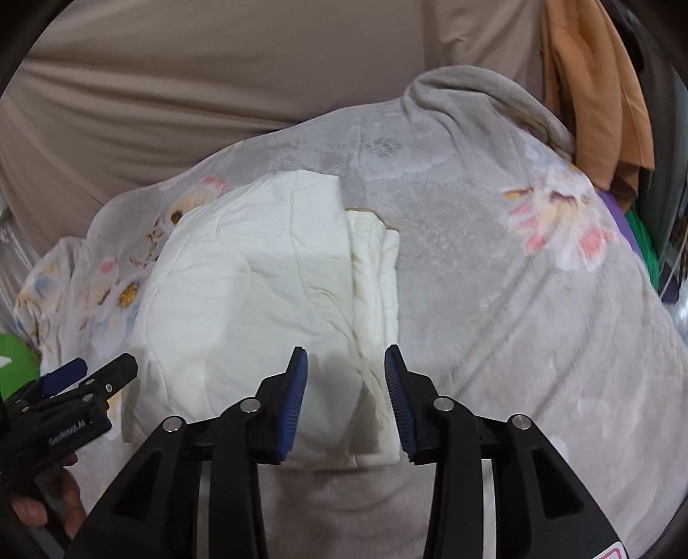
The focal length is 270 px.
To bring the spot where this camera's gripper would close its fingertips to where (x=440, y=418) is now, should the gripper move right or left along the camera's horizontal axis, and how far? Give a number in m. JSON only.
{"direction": "right", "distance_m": 0.027}

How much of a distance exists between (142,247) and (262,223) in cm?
45.6

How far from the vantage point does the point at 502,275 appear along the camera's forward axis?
0.823 feet

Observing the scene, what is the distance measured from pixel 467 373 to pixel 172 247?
0.296m

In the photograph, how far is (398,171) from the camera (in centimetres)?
37.9

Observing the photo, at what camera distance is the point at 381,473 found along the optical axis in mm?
171

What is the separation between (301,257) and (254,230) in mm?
51

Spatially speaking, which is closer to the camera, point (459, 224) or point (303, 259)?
point (303, 259)

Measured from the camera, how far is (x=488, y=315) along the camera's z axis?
22.9 cm

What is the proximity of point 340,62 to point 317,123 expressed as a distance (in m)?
0.153

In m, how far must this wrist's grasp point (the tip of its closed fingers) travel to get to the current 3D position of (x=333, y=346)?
0.030

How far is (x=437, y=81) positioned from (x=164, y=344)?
57.5 centimetres

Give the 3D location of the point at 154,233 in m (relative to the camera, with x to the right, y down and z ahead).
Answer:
(-0.419, -0.120, 0.460)

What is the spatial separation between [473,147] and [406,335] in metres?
0.345

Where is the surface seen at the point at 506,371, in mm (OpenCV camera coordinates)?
(139, 72, 193)

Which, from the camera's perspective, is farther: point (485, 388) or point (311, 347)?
point (485, 388)

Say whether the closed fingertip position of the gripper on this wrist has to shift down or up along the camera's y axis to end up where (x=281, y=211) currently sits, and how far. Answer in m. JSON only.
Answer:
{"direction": "up", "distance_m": 0.102}

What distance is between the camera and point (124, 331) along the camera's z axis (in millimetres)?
336

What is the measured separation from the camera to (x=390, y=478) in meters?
0.167

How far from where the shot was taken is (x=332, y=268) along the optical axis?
19.2 cm

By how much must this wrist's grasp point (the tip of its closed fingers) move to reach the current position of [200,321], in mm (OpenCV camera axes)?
(-104, -13, 36)

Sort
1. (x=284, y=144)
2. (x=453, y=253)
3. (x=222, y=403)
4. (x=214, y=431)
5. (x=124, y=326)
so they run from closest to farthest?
(x=214, y=431) < (x=222, y=403) < (x=453, y=253) < (x=124, y=326) < (x=284, y=144)

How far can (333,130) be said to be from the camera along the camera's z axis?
46.8 centimetres

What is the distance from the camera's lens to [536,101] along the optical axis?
1.025 feet

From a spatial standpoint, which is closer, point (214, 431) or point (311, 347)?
point (214, 431)

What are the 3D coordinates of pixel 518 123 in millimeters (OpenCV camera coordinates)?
(335, -323, 362)

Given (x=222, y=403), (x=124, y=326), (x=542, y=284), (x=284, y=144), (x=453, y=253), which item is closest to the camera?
(x=222, y=403)
